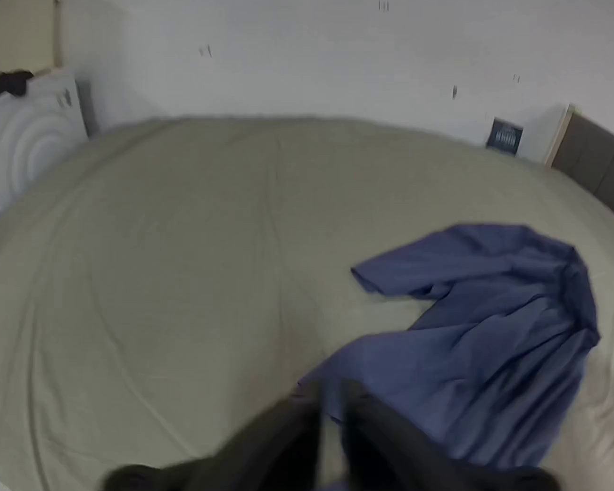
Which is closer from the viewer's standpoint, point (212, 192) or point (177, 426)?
point (177, 426)

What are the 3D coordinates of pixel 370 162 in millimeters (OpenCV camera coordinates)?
(133, -180, 547)

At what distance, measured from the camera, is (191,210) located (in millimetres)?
387

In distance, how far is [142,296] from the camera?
268 millimetres

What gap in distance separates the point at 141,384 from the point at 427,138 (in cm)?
89.6

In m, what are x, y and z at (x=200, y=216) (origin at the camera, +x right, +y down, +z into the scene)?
(-0.157, -0.043, 0.375)

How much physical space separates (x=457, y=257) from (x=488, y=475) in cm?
31.6

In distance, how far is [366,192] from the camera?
444mm

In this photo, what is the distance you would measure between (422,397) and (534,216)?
53.5 cm

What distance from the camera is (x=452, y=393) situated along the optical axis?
182 millimetres

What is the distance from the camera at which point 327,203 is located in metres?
0.411

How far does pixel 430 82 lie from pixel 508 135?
0.451 m

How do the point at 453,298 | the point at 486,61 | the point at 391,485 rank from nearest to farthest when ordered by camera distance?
1. the point at 391,485
2. the point at 453,298
3. the point at 486,61

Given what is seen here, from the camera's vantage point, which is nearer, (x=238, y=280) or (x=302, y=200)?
(x=238, y=280)

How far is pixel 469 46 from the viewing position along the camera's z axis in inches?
27.91

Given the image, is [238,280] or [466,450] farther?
[238,280]

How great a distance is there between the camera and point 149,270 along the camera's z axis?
29.6 cm

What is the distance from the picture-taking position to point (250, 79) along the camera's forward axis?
0.884 metres

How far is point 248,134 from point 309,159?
0.219 meters

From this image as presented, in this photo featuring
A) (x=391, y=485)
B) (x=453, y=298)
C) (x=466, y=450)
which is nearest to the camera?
(x=391, y=485)

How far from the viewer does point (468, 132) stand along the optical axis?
94.2 cm

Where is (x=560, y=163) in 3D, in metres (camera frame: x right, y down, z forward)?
(1.109, -0.399, 0.798)

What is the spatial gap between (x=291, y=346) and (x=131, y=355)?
6.36 inches
